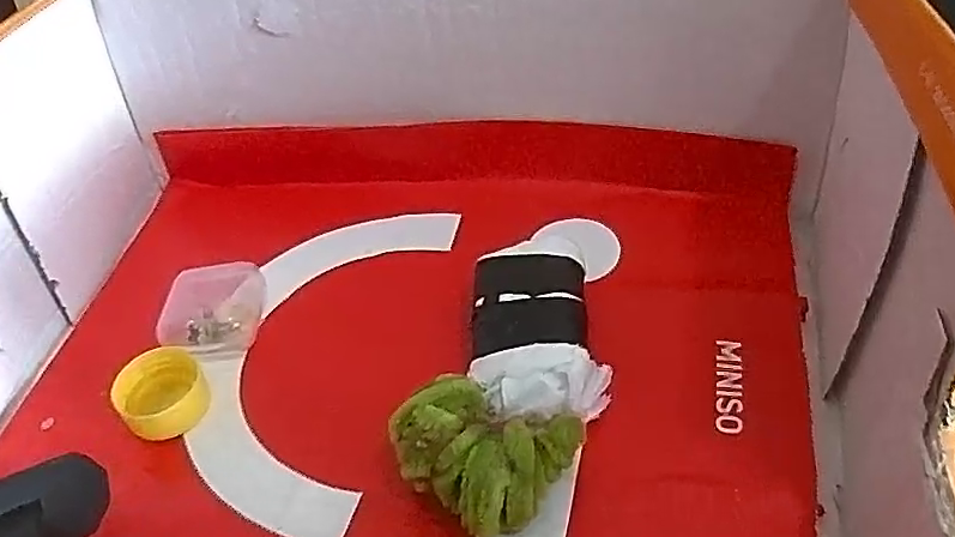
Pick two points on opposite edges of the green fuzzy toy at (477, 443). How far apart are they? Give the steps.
Actual size ≈ 3.9 cm
Edge pixels: (411, 397), (545, 492)
Apparent size = √((545 − 411)² + (492 − 397)²) = 164 px
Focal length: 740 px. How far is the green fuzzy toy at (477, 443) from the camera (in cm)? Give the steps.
Depth = focal length × actual size / apparent size = 740 × 3.9 / 164 = 17.6 cm
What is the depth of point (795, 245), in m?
0.229
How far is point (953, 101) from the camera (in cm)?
10.7
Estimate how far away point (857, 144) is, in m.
0.183
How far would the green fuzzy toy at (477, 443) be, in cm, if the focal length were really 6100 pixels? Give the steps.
Depth = focal length × actual size / apparent size = 6100 × 3.9 / 164 = 145.1 cm
